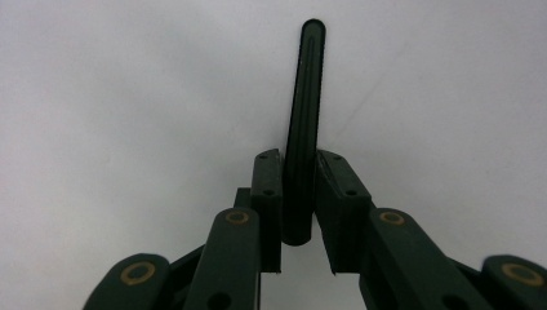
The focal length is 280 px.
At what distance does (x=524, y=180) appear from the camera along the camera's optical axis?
0.358 ft

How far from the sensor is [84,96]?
0.104 meters

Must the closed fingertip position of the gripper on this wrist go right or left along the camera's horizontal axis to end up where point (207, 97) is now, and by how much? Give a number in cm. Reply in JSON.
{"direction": "left", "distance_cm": 3.3}

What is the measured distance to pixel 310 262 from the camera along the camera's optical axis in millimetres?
118

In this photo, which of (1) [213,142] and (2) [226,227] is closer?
(2) [226,227]

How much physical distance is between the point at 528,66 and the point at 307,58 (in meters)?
0.081

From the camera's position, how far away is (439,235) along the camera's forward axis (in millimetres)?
115

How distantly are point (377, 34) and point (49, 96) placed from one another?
0.402ft

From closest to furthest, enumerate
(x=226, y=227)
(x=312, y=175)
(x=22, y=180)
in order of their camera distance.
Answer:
1. (x=226, y=227)
2. (x=312, y=175)
3. (x=22, y=180)

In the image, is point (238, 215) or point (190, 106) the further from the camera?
point (190, 106)

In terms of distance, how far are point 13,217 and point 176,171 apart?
0.236ft

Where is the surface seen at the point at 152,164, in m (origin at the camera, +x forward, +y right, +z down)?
(0.110, -0.047, 0.004)

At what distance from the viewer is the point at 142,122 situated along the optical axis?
0.106 metres

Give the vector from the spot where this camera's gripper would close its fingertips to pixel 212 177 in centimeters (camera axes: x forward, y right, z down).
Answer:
(0.0, -3.3, 0.3)

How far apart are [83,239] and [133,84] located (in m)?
0.070

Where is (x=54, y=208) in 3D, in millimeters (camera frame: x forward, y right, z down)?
(114, -90, 22)

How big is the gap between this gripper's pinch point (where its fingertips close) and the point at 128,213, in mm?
71

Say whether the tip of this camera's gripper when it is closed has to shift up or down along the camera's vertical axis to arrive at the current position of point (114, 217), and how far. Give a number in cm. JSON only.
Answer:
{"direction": "down", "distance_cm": 1.9}

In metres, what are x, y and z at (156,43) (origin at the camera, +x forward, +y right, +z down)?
(0.100, -0.042, -0.040)

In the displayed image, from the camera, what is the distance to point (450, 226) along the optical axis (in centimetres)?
11.4

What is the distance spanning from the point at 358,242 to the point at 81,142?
0.106 metres

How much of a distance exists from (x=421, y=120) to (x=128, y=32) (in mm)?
112

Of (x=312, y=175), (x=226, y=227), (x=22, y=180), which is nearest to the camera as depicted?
(x=226, y=227)

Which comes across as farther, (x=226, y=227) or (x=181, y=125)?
(x=181, y=125)

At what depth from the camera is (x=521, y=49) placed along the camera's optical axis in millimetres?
99

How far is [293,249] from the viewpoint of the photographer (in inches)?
4.38

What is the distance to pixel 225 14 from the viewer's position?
3.86 inches
